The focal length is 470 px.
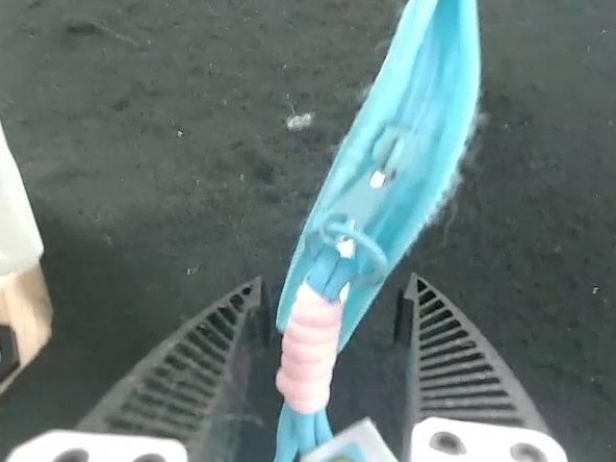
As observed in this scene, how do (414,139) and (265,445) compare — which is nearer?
(414,139)

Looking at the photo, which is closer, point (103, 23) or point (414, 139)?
point (414, 139)

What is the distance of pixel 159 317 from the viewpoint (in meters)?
0.183

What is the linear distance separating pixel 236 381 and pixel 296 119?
0.172 metres

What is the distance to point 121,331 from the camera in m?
0.178

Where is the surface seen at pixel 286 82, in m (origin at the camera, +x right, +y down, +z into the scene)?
(-0.012, -0.083, 0.263)

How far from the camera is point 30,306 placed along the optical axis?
0.171m

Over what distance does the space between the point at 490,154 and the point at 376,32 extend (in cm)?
11.0

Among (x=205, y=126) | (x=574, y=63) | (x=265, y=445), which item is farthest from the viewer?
(x=574, y=63)

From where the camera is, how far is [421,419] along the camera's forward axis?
8.4 cm

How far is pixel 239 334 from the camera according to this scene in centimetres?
10.9

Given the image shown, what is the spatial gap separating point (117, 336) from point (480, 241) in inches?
6.59

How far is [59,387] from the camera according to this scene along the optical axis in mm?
164

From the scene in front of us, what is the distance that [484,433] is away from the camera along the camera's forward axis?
0.079m

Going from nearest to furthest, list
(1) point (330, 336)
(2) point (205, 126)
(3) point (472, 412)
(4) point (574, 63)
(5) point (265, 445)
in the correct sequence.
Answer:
(3) point (472, 412), (1) point (330, 336), (5) point (265, 445), (2) point (205, 126), (4) point (574, 63)

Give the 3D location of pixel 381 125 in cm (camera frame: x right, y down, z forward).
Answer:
(1.7, -2.5, 11.2)

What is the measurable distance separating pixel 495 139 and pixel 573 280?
89 millimetres

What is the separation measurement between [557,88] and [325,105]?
16.0 cm

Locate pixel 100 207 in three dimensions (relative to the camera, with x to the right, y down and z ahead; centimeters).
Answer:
(-8.8, -1.0, 20.2)

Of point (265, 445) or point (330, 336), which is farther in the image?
point (265, 445)

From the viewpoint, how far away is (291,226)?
21.5 cm

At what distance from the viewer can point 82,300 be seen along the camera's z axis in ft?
0.593

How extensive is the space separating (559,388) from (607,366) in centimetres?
2.8
